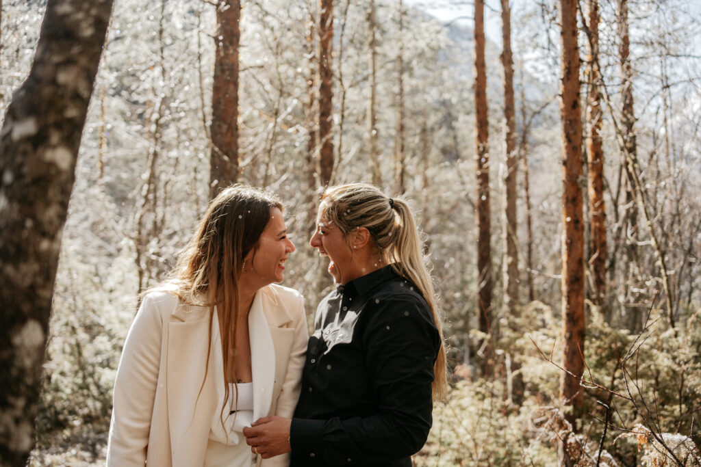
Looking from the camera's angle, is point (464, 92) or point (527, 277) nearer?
point (527, 277)

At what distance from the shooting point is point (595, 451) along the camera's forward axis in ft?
15.4

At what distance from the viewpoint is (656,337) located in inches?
259

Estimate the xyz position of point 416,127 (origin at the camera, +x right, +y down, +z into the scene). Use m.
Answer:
(2.86, -4.59, 22.55)

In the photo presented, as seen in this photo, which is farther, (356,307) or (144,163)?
(144,163)

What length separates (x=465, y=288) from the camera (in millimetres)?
19875

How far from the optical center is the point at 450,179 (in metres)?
20.8

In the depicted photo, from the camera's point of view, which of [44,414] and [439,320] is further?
[44,414]

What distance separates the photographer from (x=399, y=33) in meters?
18.0

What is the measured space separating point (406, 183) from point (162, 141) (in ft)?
34.1

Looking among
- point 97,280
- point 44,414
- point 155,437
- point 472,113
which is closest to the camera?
point 155,437

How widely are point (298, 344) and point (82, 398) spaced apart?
7655 mm

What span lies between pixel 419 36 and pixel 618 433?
14657 millimetres

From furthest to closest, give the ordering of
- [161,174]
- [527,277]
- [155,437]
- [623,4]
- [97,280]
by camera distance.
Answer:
[527,277]
[161,174]
[97,280]
[623,4]
[155,437]

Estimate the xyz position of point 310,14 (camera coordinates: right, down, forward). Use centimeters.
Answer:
(-49, -267, 636)

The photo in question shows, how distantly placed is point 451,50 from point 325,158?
1933 cm

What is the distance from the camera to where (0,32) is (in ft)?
16.3

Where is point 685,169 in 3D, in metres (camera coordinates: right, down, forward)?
(5.17, -0.99, 8.04)

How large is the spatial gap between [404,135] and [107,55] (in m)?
12.8

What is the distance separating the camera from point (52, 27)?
4.67ft

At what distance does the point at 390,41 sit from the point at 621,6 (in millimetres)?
13654

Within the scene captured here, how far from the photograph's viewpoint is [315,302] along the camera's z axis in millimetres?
7395

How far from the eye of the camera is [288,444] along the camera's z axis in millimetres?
2100
